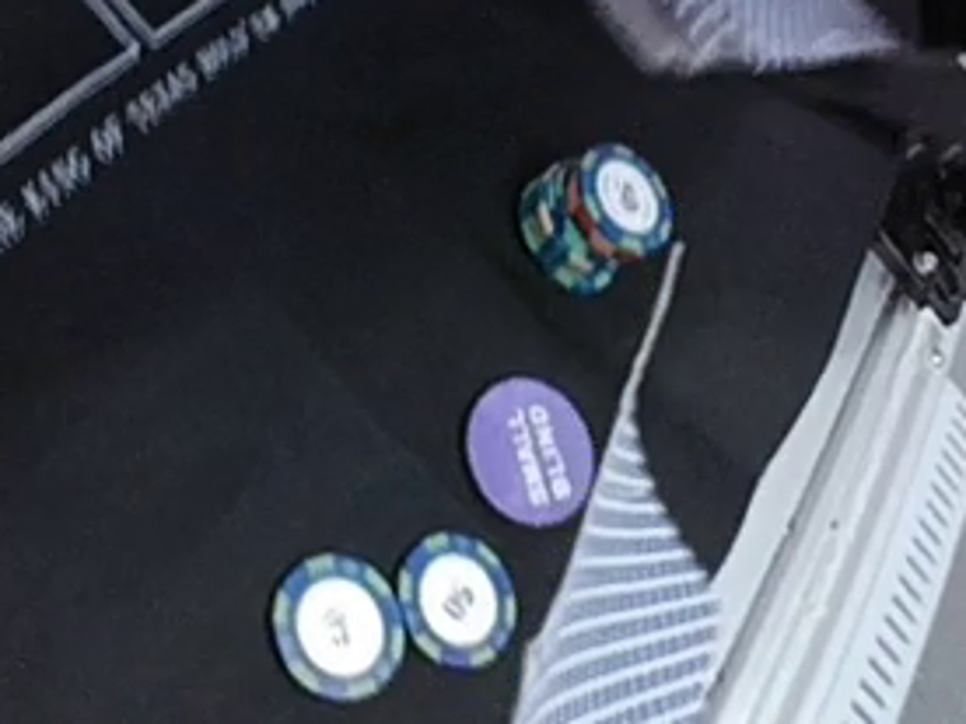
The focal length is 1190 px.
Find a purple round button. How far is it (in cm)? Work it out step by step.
Location: (526, 435)
Edges: (530, 379), (530, 522)
Size in the image = 522 - 379 = 143 px
True size ≈ 4.6 cm
Distance from the camera = focal length * true size / size in the image = 1190 * 4.6 / 143 = 38.3 cm
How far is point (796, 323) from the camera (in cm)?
47.8
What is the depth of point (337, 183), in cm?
37.2
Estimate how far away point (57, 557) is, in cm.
27.1
